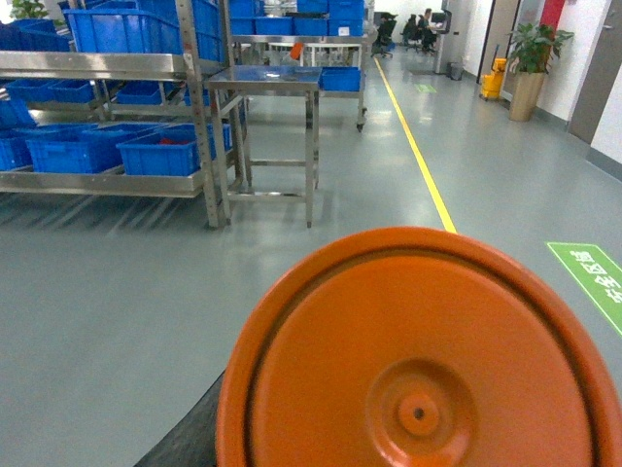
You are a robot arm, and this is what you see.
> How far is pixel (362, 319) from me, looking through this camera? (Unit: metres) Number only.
0.093
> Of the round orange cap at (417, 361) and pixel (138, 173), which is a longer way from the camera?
pixel (138, 173)
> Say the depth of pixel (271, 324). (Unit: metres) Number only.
0.093
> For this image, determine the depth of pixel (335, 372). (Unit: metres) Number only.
0.093
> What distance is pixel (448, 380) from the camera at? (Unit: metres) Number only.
0.092
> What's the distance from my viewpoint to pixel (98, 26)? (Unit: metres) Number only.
1.610
